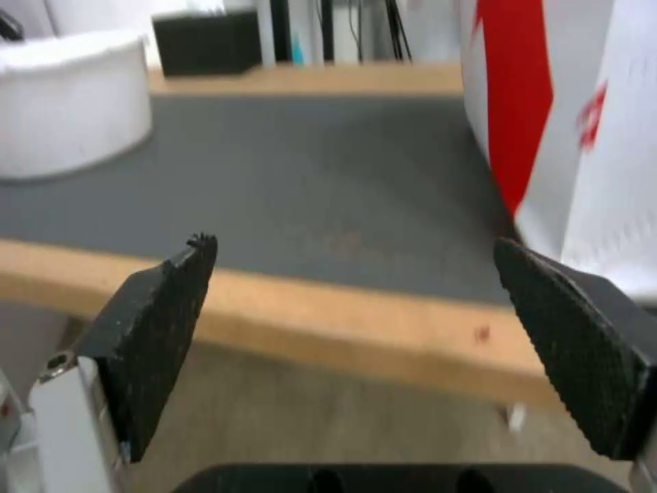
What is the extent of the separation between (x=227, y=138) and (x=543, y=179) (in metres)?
0.360

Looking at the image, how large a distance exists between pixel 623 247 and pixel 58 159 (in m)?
0.506

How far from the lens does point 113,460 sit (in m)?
0.066

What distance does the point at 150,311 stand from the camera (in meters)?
0.085

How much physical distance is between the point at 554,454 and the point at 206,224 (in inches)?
47.51

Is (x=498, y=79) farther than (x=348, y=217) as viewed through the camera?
No

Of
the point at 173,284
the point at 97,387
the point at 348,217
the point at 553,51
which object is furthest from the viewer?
the point at 348,217

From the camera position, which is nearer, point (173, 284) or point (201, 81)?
point (173, 284)

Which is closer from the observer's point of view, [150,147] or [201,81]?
[150,147]

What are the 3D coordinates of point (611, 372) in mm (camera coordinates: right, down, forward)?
(63, 21, 74)

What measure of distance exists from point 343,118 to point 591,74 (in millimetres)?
335

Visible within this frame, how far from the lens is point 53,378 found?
0.065 metres

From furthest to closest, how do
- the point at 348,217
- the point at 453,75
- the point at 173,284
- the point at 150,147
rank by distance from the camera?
the point at 453,75 > the point at 150,147 > the point at 348,217 > the point at 173,284

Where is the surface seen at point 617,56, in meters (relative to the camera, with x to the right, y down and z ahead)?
(0.131, -0.064, 0.150)

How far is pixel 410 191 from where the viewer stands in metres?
0.312

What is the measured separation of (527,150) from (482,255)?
0.201 feet

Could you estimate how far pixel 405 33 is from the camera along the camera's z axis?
105.40 inches

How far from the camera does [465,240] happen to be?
250mm

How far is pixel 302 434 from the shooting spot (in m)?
1.150

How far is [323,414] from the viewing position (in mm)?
1190

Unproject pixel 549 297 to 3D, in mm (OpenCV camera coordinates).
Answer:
(63, 11, 95)

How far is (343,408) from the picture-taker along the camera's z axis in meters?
1.199

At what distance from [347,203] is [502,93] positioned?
13.7 cm
